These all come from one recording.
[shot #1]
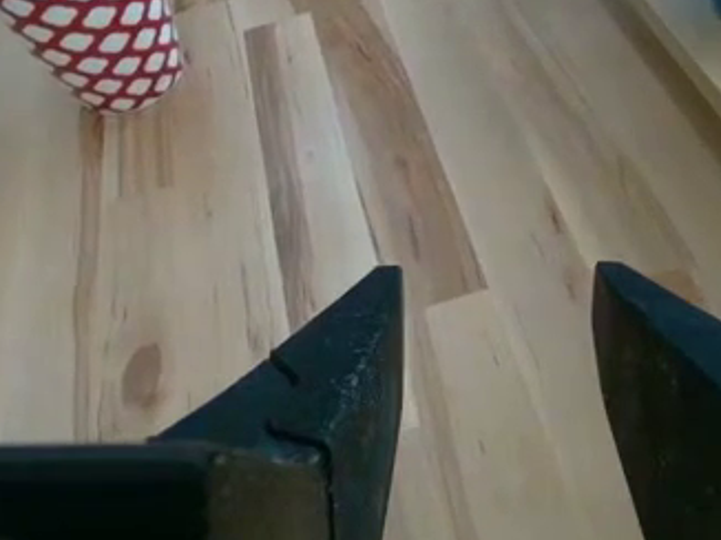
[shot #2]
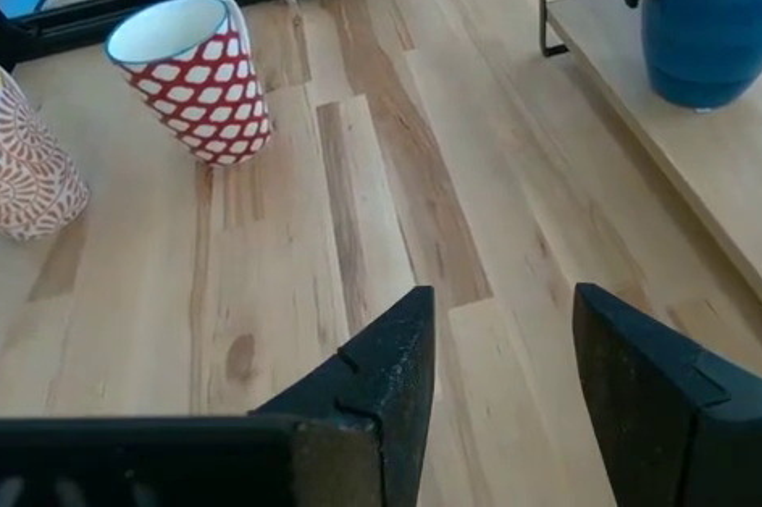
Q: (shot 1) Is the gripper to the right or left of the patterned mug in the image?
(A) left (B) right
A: (B) right
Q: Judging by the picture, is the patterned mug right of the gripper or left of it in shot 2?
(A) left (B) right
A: (A) left
